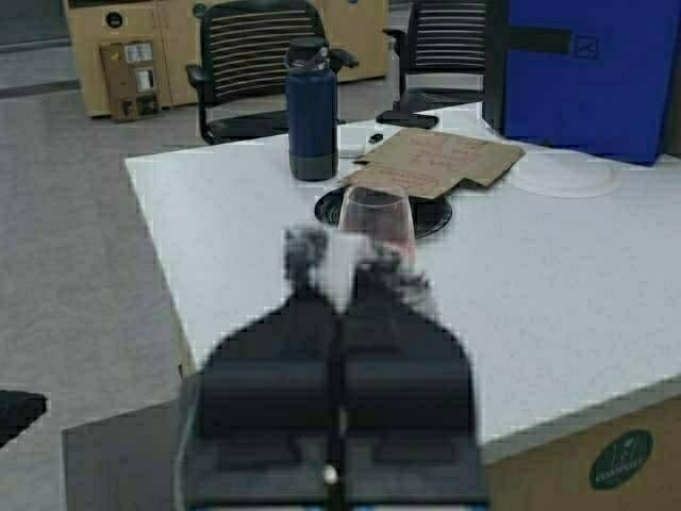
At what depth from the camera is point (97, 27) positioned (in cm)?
395.5

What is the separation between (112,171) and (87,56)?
957mm

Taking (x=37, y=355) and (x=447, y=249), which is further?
(x=37, y=355)

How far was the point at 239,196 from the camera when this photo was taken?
117.5 centimetres

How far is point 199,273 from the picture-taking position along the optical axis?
3.136 ft

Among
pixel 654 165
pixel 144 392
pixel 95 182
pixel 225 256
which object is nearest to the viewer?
pixel 225 256

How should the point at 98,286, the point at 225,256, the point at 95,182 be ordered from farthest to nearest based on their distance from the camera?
the point at 95,182 → the point at 98,286 → the point at 225,256

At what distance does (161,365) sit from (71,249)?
0.94 meters

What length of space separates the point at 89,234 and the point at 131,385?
107.0 cm

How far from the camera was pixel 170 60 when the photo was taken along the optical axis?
13.708 feet

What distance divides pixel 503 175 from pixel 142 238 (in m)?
2.02

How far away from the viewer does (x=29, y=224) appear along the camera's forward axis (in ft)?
9.87

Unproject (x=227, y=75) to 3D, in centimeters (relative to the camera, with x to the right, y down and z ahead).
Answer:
(-46.5, -56.8, 232.4)

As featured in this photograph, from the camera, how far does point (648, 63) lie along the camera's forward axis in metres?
1.16

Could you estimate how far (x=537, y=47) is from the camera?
1.25 meters

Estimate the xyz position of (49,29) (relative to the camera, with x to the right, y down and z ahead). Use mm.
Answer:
(-2420, -1643, 5262)

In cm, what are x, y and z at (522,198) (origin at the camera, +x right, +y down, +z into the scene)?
(26.5, -7.3, 114.4)

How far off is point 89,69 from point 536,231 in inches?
145.16

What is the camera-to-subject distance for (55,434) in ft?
6.23

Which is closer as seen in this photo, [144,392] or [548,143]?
[548,143]

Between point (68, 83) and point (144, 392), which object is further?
point (68, 83)

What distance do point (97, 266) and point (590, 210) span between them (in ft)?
6.95

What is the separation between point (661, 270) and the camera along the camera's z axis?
941mm
